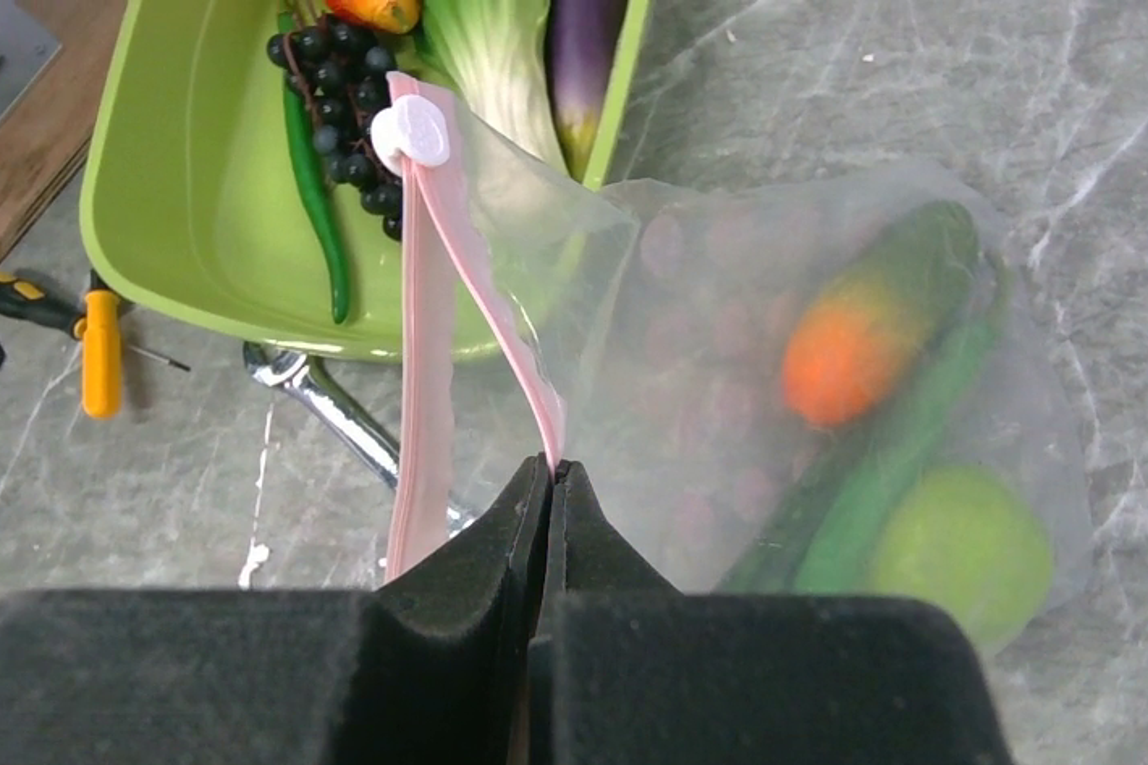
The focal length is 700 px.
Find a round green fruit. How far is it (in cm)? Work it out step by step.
Position in the image: (964, 553)
Endpoints: (895, 512), (1046, 595)
Span in pixels = √((1046 − 895)² + (595 − 512)²) = 172 px
Physical span ≈ 7.8 cm
Depth = focal length × physical span / span in pixels = 700 × 7.8 / 172 = 31.7 cm
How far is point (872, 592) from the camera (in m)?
0.344
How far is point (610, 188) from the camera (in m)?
0.397
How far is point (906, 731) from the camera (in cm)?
2.9
